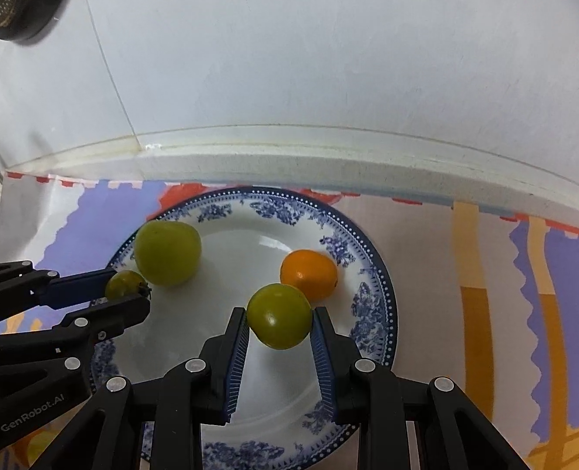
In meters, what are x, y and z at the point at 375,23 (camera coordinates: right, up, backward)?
(0.057, 0.135, -0.126)

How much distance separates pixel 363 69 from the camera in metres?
0.154

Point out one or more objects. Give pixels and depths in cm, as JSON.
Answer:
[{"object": "blue-and-white plate", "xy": [375, 291], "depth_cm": 15.8}, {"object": "small green tomato", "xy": [125, 285], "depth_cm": 13.2}, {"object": "large green fruit", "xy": [167, 251], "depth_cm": 15.8}, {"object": "small orange fruit", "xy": [309, 273], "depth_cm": 15.5}]

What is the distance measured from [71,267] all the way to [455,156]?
37.0 centimetres

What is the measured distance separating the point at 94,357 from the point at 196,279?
0.098 m

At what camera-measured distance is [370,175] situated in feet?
0.670

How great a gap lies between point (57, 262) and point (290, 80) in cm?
29.7

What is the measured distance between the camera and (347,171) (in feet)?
0.680

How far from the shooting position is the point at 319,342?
92mm

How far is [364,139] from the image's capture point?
0.643 feet

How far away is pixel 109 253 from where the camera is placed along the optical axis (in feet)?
0.697

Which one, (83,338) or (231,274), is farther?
(231,274)

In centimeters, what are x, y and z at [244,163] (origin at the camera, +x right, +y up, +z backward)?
(-3.9, 6.2, -22.4)

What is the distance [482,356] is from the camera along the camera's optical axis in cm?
12.9

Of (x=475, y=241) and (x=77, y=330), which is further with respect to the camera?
(x=475, y=241)

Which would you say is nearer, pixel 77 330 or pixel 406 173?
pixel 77 330

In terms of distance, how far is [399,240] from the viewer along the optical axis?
7.46 inches
